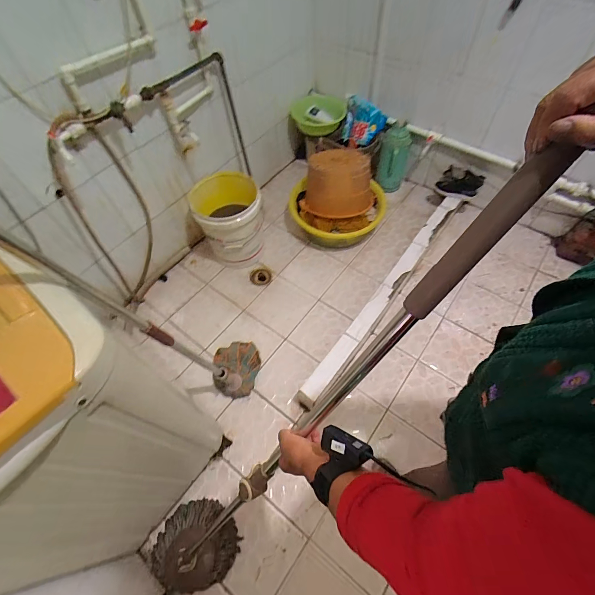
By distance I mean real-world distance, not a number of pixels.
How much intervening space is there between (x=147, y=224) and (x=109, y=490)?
1081 mm

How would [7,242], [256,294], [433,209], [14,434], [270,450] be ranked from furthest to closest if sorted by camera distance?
[433,209] > [256,294] > [270,450] > [7,242] > [14,434]

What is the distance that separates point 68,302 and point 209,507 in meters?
0.871

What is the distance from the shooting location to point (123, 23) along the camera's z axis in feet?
3.073

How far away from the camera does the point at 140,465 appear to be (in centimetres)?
69.9

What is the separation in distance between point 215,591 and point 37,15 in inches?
64.86

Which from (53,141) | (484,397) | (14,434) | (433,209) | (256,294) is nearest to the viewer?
(484,397)

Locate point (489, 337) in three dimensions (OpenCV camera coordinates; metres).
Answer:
(0.803, 0.167, 1.347)

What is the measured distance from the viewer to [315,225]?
1.503 metres

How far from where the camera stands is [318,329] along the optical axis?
1.409m

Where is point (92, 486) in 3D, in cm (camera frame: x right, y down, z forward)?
(-38.0, 35.1, 59.8)

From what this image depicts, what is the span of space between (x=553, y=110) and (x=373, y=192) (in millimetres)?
1414

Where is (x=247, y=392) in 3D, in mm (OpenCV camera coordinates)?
(-191, 364, 1244)

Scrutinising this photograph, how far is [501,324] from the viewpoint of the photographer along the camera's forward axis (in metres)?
1.389

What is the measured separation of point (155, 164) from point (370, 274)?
1033 millimetres

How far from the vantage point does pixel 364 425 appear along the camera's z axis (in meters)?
1.184

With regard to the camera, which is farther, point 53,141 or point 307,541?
point 307,541

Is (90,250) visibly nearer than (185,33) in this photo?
No

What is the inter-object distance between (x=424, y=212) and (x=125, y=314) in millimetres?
1618

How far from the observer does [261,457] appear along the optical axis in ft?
3.780

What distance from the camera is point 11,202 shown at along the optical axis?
972mm

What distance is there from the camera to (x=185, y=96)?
3.939ft

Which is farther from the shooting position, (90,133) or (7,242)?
(90,133)
